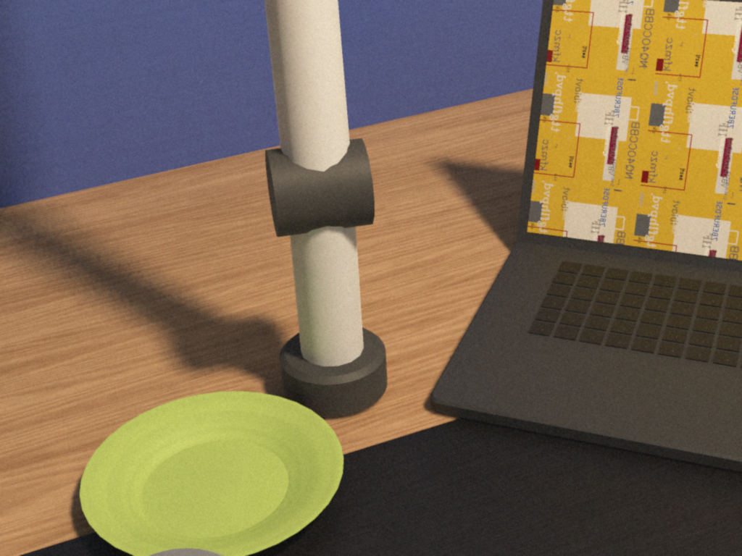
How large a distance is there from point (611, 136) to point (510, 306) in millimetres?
171

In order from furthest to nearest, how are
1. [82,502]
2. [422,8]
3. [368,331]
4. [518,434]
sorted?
1. [422,8]
2. [368,331]
3. [518,434]
4. [82,502]

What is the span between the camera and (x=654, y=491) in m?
0.705

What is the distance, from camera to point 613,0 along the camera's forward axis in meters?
0.911

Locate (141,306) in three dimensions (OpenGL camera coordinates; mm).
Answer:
(-188, -23, -929)

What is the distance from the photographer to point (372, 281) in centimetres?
94.4

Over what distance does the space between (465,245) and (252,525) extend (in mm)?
381

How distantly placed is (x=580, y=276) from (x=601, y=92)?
0.153 meters

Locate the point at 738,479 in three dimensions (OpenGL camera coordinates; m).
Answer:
(0.231, -0.126, -0.711)

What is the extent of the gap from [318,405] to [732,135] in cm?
39.5

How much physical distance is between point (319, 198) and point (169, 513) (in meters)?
0.217

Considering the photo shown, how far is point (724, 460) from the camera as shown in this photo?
2.344 feet

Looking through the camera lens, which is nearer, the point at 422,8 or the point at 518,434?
the point at 518,434

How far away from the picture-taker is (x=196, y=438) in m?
0.765

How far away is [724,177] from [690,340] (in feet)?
0.505

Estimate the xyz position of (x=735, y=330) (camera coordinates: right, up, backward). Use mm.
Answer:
(267, -38, -831)

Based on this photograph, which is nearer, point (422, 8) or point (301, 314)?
point (301, 314)

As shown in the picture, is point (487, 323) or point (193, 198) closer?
point (487, 323)

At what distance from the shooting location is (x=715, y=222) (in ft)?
2.970

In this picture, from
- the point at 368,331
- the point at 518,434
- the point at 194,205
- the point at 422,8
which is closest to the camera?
the point at 518,434

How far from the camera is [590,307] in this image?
870mm

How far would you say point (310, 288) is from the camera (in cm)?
75.1

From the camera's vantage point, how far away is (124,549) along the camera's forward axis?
0.658m
